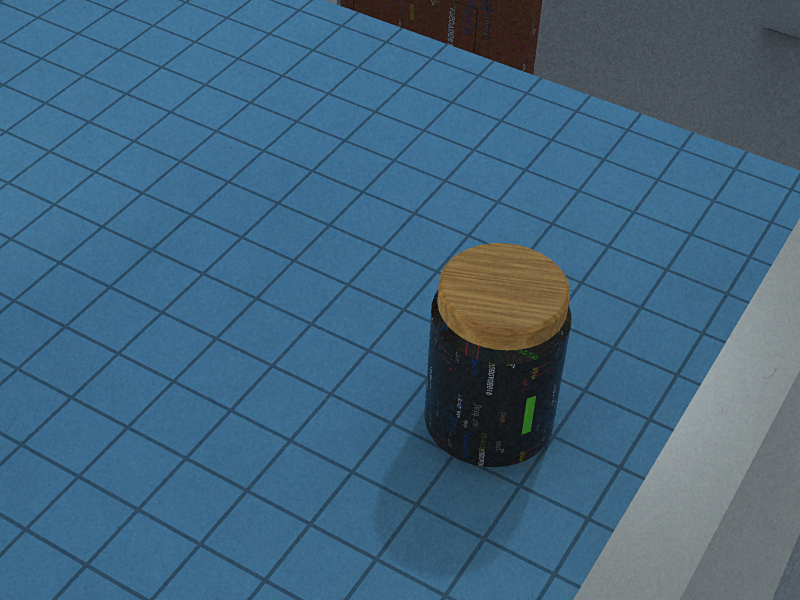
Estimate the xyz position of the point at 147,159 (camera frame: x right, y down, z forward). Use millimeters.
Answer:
(-172, -95, 883)

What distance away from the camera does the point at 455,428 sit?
2.241 feet

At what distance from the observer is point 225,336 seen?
766 mm

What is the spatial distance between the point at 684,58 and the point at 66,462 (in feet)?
6.982

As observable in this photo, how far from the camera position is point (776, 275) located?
364 millimetres

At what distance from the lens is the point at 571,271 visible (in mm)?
816

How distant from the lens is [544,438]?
700 mm

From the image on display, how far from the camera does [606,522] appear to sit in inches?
26.72

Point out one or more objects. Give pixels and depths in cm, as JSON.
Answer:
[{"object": "jar", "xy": [496, 354], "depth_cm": 63.8}]

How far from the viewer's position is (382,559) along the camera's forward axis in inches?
25.91

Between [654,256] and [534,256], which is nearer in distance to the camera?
[534,256]

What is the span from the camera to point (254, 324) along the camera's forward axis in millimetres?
774

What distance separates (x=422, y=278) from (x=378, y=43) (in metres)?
0.262

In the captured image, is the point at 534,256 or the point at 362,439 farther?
the point at 362,439

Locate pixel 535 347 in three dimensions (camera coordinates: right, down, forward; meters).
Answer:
(0.067, 0.023, 0.641)

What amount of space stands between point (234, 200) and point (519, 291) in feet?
0.902

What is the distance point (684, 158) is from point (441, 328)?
12.82 inches

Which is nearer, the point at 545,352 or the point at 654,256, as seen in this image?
the point at 545,352
